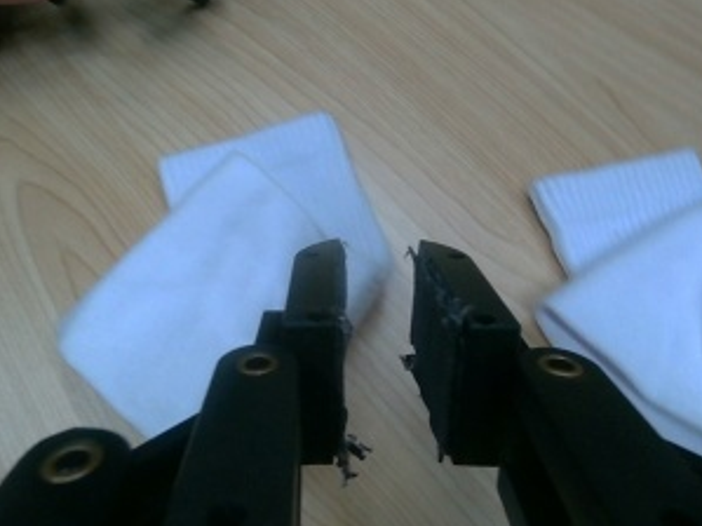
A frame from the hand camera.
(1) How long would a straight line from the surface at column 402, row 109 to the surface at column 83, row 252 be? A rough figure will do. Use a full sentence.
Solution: The real-world distance between the surface at column 402, row 109 and the surface at column 83, row 252 is approximately 14 centimeters.
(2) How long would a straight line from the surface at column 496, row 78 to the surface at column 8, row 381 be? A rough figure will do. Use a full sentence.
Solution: The real-world distance between the surface at column 496, row 78 and the surface at column 8, row 381 is approximately 23 centimeters.
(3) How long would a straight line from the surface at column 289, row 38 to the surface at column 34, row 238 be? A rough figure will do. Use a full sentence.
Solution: The real-world distance between the surface at column 289, row 38 and the surface at column 34, row 238 is approximately 14 centimeters.
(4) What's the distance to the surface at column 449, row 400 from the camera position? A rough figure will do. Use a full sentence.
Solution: Measured from the camera, the surface at column 449, row 400 is 8 centimeters away.
